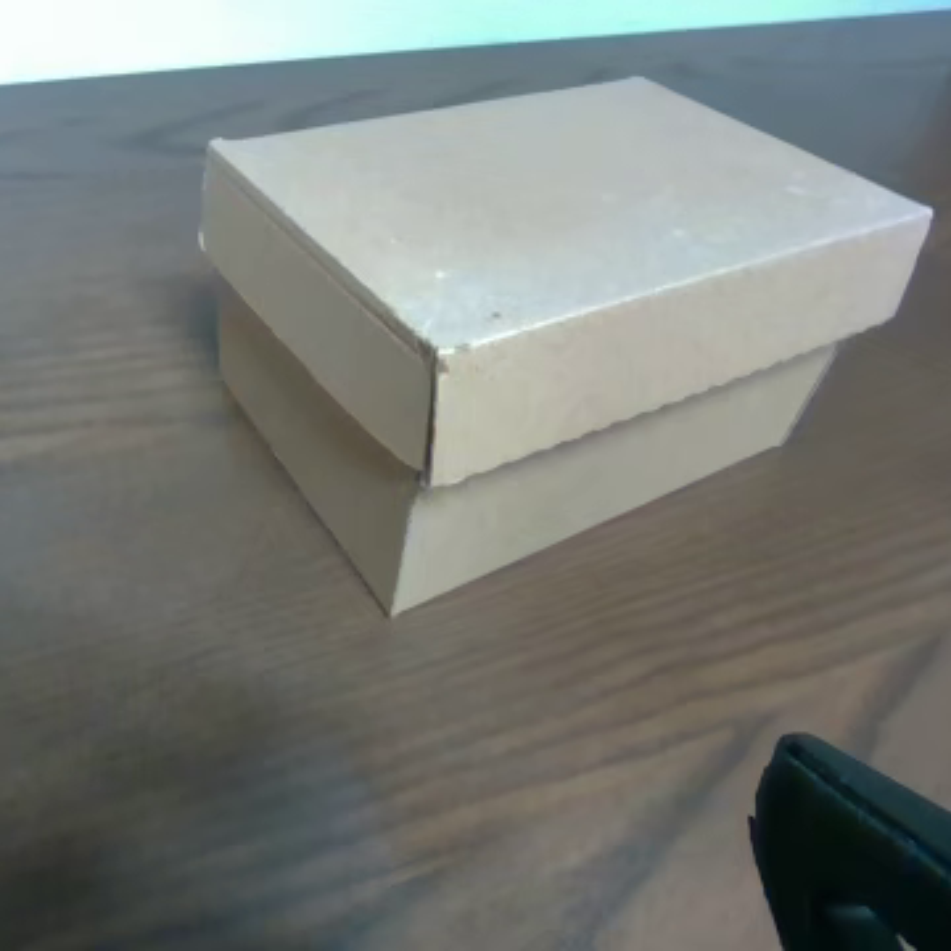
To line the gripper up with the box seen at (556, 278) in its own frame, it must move 2.0cm up.
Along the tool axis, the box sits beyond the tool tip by 15.4cm.
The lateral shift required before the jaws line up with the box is 5.3cm right.
